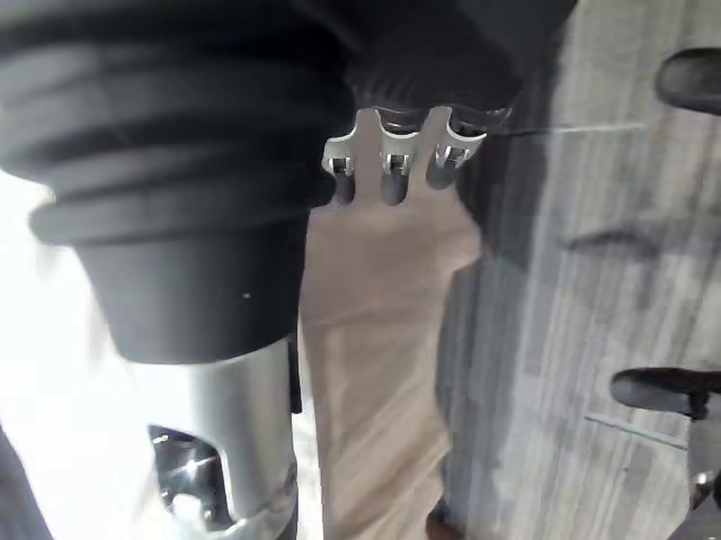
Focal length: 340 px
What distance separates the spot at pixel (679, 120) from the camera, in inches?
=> Looking through the camera, the spot at pixel (679, 120) is about 17.1 in away.
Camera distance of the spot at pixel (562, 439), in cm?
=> Along the camera's viewing axis, the spot at pixel (562, 439) is 62.8 cm out.
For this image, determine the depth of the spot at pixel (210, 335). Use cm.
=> The spot at pixel (210, 335) lies at roughly 6.1 cm from the camera.
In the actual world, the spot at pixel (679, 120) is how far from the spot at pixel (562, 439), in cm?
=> From the spot at pixel (679, 120) to the spot at pixel (562, 439) it is 53.8 cm.
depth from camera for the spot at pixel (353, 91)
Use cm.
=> The estimated depth of the spot at pixel (353, 91) from the camera is 6.9 cm.
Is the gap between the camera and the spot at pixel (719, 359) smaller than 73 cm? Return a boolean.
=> true
